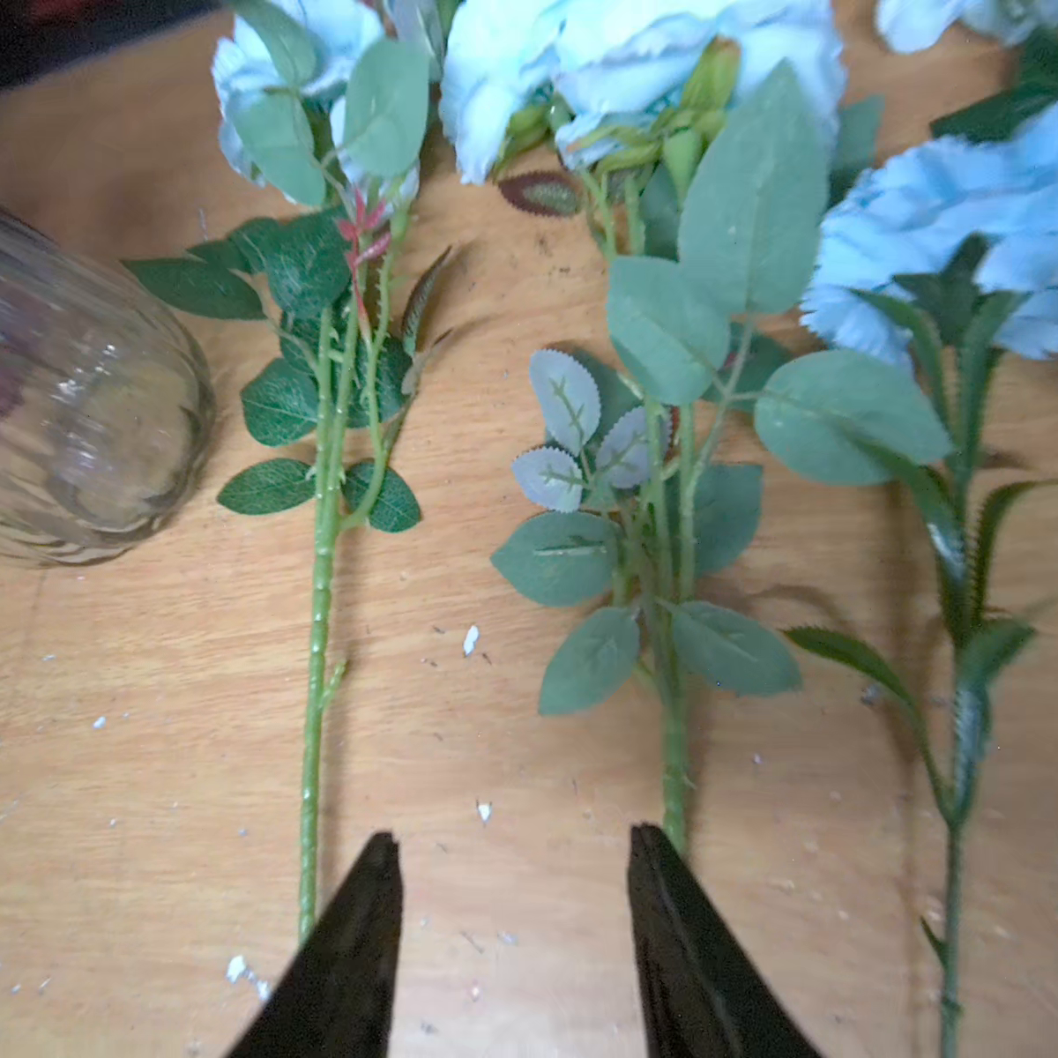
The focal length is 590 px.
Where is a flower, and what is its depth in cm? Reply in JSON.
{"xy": [1057, 192], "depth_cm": 12.1}
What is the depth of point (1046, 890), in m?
0.13
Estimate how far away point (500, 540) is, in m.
0.19
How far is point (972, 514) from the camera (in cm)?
15.6
